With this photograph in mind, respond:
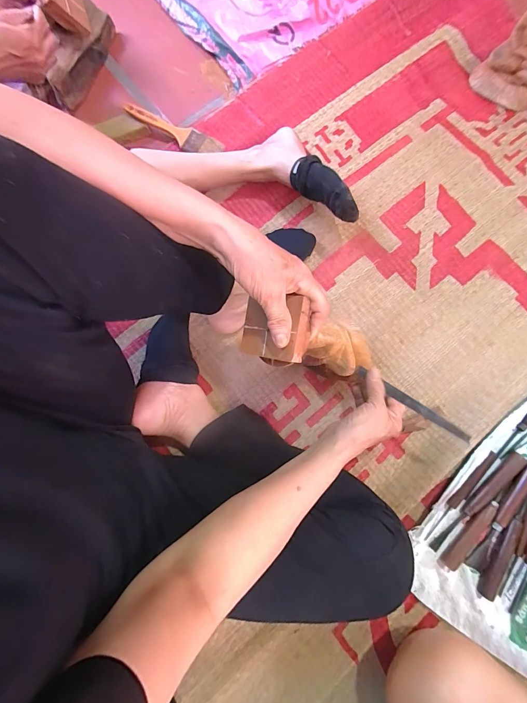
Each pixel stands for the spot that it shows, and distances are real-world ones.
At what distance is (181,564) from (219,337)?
1.029 feet

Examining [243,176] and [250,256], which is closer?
[250,256]

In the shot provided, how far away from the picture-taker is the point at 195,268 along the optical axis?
1.116 ft

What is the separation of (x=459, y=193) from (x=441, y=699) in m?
0.683

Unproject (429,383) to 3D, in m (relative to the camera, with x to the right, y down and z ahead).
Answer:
(0.270, 0.049, 0.483)

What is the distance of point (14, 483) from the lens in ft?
0.746

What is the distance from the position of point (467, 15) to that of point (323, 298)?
697 mm

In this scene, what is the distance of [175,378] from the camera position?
48.5cm

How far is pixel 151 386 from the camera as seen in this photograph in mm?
478

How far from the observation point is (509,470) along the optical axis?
0.431 m

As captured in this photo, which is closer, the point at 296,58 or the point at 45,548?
the point at 45,548

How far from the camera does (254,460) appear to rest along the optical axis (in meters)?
0.443

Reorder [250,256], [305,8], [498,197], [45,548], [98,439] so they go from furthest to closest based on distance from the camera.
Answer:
[305,8]
[498,197]
[98,439]
[250,256]
[45,548]

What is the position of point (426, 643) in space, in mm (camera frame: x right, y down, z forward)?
(196, 342, 365)

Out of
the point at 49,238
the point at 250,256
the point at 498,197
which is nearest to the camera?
the point at 49,238

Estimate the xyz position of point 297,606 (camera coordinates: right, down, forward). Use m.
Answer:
(0.044, 0.287, 0.372)

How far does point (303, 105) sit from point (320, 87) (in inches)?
1.78

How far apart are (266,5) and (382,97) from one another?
0.291 metres

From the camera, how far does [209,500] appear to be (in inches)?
15.91

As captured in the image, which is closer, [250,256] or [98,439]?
[250,256]

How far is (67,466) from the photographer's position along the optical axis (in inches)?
11.24

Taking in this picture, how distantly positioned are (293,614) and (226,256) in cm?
39.8

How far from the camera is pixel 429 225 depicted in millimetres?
513
